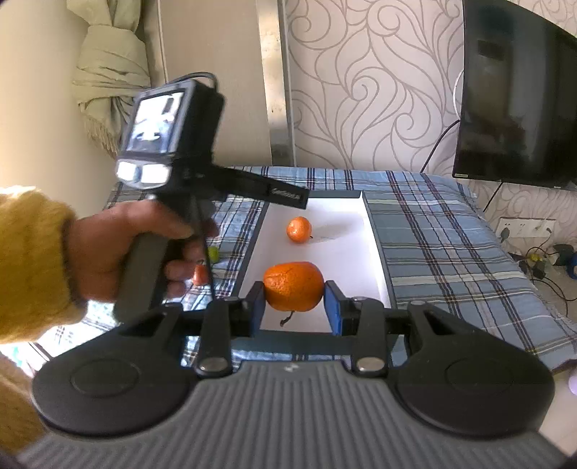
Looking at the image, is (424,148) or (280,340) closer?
(280,340)

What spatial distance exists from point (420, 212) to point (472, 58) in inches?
16.70

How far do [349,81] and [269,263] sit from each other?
0.524 meters

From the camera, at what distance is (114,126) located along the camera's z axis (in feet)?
1.828

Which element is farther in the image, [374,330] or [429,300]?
[429,300]

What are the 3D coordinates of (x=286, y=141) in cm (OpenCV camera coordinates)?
(-1.5, -21.0, 68.1)

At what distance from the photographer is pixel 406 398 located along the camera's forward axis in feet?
0.139

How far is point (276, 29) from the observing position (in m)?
0.518

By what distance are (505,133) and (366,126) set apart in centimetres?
40.9

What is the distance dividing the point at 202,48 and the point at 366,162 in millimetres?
560

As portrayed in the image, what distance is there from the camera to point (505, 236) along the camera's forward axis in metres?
0.779

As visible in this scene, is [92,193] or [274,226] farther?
[92,193]

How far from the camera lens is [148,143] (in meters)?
0.162

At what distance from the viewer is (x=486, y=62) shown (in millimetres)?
440

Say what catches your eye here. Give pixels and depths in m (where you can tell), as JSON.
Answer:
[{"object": "plaid-covered bed", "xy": [451, 245], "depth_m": 0.385}, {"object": "shallow white box", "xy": [369, 231]}, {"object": "large orange", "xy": [293, 285], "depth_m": 0.130}]

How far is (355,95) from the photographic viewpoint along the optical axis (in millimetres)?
643

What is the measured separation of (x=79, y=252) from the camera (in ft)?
0.462

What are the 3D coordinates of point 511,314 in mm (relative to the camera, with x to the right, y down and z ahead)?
(281, 120, 243)
